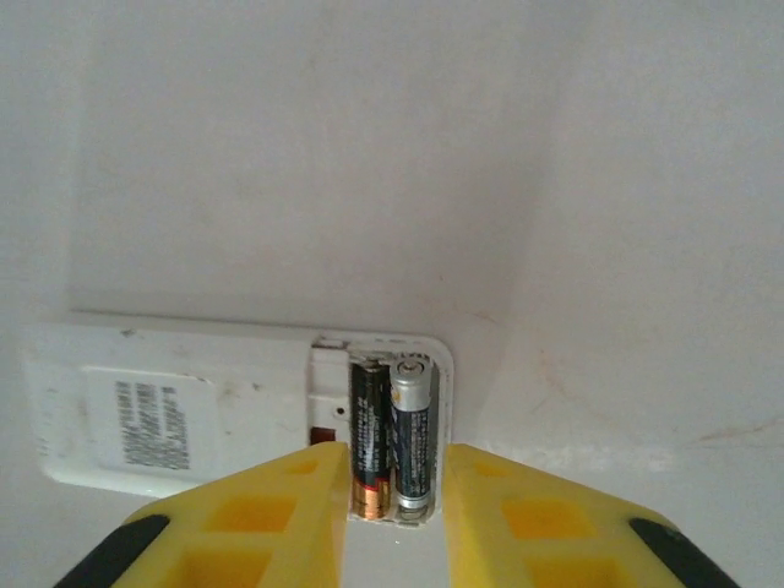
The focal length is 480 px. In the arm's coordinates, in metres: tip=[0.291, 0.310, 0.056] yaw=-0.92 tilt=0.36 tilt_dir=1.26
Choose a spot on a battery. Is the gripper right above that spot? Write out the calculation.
Battery: at (371, 459)
Going straight down, the gripper lands at: (416, 418)
Error right in the image ~ -0.012 m
Error up in the image ~ -0.014 m
Image right, in the arm's axes = (cos(yaw), sin(yaw)) = (cos(-0.92), sin(-0.92)) = (0.606, -0.796)
Image up, in the arm's axes = (-sin(yaw), cos(yaw)) = (0.796, 0.606)
Move = error right * image right + error up * image up = -0.012 * (0.606, -0.796) + (-0.014) * (0.796, 0.606) = (-0.018, 0.001) m
New position = tip + move = (0.291, 0.310) + (-0.018, 0.001) = (0.273, 0.311) m
Length of the move = sqrt((-0.018)**2 + 0.001**2) = 0.018 m
Lined up (within 0.02 m)? 0.018 < 0.02, so yes
